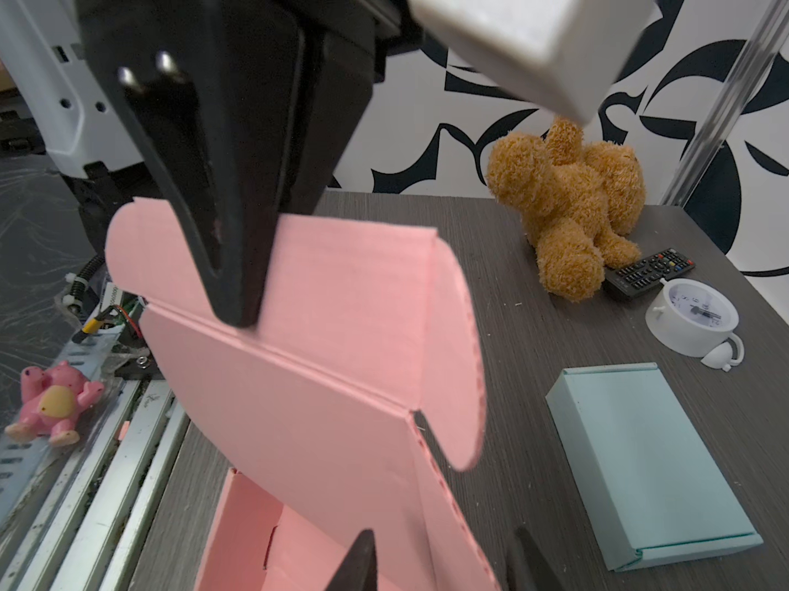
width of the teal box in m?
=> 0.112 m
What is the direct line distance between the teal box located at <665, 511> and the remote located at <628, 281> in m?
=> 0.294 m
